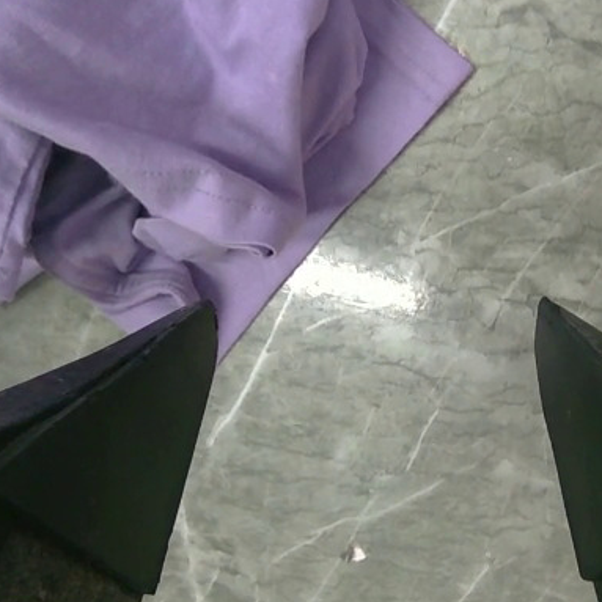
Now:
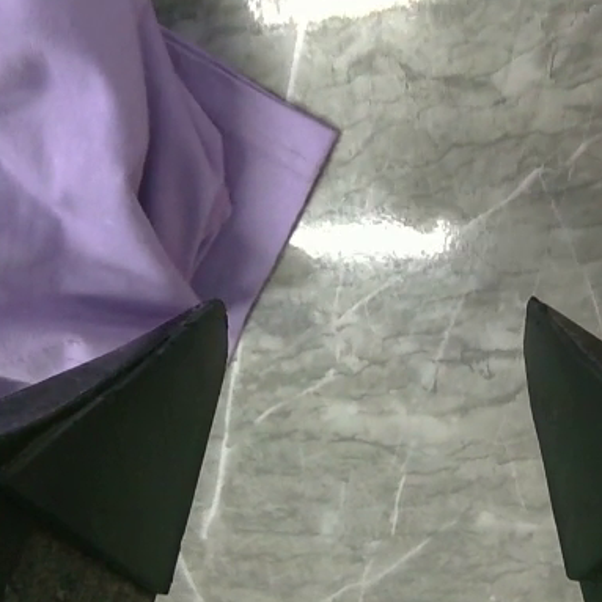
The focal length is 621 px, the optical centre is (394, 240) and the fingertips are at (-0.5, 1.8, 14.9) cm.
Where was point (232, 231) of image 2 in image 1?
[345, 139]
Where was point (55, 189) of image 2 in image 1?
[232, 35]
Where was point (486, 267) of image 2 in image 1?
[573, 219]
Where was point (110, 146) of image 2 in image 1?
[302, 7]
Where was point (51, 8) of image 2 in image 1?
out of view
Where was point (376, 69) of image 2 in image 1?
[524, 21]
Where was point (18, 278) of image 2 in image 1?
[163, 112]
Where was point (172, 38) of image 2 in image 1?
out of view
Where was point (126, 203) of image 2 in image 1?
[296, 61]
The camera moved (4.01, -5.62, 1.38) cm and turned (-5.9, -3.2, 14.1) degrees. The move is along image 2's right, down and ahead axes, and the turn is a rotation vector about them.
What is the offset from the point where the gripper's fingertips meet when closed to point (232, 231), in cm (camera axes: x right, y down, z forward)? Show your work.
In image 1: (345, 139)
Lens distortion: small
Corrected for the turn = (345, 139) rotated by (5.9, 3.2, -14.1) degrees = (347, 84)
Shift in y = 84 - 231 = -147 px
Pixels from centre = 84 - 240 = -156 px
Depth = (focal length · move down - pixels from centre · move ahead) / shift = (621 · (-5.62) - (-156) · 1.38) / (-147) = (-3490.02 - (-215.28)) / (-147) = -3274.74 / (-147) = 22.3 cm
Right of the camera = (x - centre x) · depth / focal length = (232 - 394) · 22.3 / 621 = -5.8 cm
Down from the camera = (y - centre y) · depth / focal length = (231 - 240) · 22.3 / 621 = -0.3 cm
Offset = (right, down, depth) - fingertips = (-5.8, -0.3, 22.3) - (-0.5, 1.8, 14.9) = (-5.3, -2.1, 7.4) cm
Is that point where the fingertips would close? no
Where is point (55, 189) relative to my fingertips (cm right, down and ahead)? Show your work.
In image 1: (232, 35)
Lens distortion: small
Corrected for the turn = (232, 35) rotated by (5.9, 3.2, -14.1) degrees = (209, 9)
Shift in y = 9 - 189 = -180 px
Pixels from centre = 9 - 240 = -231 px
Depth = (focal length · move down - pixels from centre · move ahead) / shift = (621 · (-5.62) - (-231) · 1.38) / (-180) = (-3490.02 - (-318.78)) / (-180) = -3171.24 / (-180) = 17.6 cm
Right of the camera = (x - centre x) · depth / focal length = (55 - 394) · 17.6 / 621 = -9.6 cm
Down from the camera = (y - centre y) · depth / focal length = (189 - 240) · 17.6 / 621 = -1.4 cm
Offset = (right, down, depth) - fingertips = (-9.6, -1.4, 17.6) - (-0.5, 1.8, 14.9) = (-9.1, -3.2, 2.7) cm
Is that point where the fingertips would close? no
